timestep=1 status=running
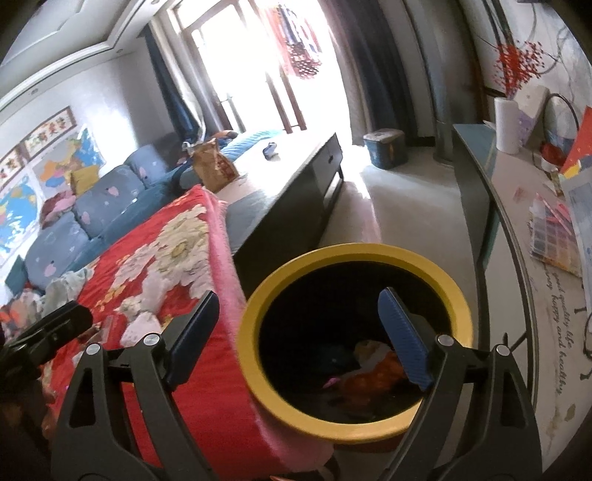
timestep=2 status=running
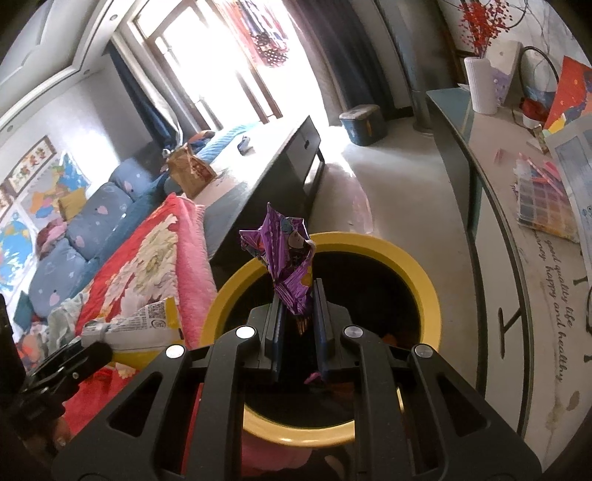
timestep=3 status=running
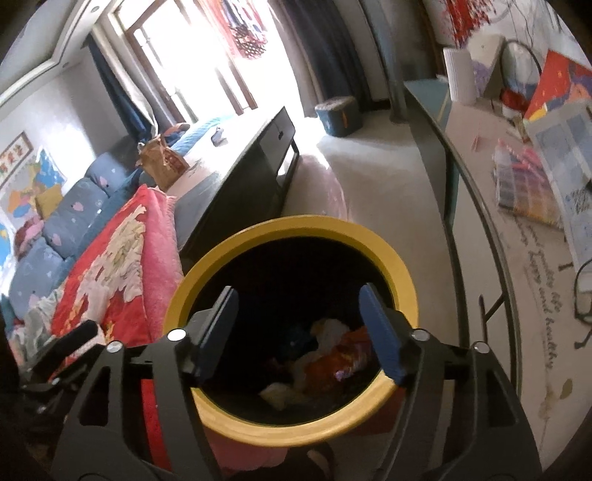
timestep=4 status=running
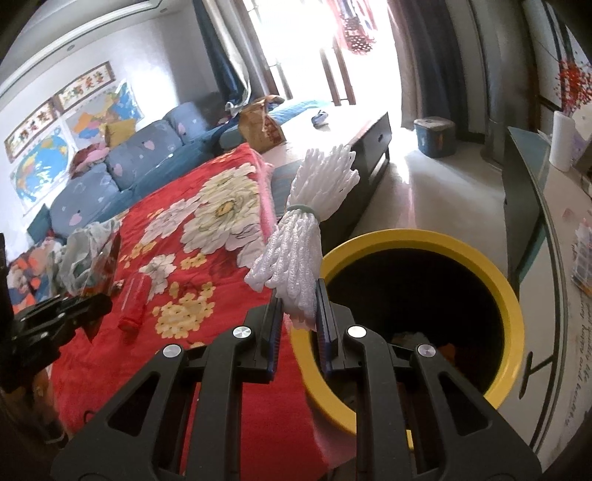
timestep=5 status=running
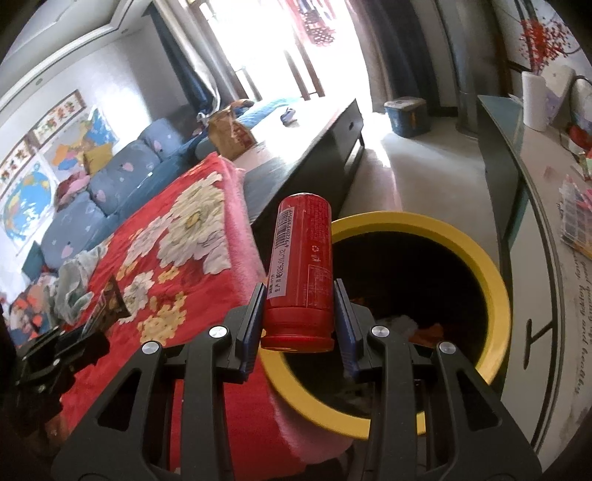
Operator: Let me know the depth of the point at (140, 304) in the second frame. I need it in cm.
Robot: 28 centimetres
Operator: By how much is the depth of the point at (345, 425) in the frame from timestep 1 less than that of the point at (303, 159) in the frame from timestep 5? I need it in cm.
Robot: 62 centimetres
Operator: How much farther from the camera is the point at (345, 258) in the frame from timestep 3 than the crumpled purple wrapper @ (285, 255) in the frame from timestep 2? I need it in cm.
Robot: 17 centimetres
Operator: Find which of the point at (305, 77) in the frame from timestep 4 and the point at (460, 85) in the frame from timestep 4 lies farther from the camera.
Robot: the point at (305, 77) in the frame from timestep 4
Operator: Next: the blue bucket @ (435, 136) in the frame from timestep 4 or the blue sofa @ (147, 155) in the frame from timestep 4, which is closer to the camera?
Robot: the blue bucket
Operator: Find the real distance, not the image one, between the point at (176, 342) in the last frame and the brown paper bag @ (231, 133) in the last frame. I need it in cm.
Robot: 100 centimetres
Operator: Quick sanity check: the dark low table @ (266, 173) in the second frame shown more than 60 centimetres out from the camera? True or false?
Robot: true
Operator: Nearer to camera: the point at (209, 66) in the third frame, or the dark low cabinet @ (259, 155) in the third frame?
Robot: the dark low cabinet @ (259, 155) in the third frame
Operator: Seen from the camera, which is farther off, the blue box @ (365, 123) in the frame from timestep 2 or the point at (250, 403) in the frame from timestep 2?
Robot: the blue box @ (365, 123) in the frame from timestep 2
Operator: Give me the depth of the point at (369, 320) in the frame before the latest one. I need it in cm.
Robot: 35 centimetres
